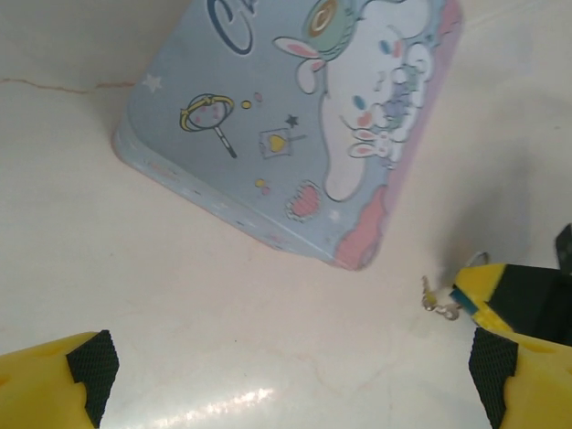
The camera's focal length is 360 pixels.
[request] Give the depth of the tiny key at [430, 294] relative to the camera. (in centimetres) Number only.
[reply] 31.4
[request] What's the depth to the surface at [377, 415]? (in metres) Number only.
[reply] 0.283
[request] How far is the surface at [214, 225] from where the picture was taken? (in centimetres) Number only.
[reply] 21.0
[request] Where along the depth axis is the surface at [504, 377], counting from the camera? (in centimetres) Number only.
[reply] 8.0
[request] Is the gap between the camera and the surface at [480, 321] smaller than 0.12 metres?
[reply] No.
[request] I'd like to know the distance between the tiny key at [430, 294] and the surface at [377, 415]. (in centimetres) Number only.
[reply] 10.9
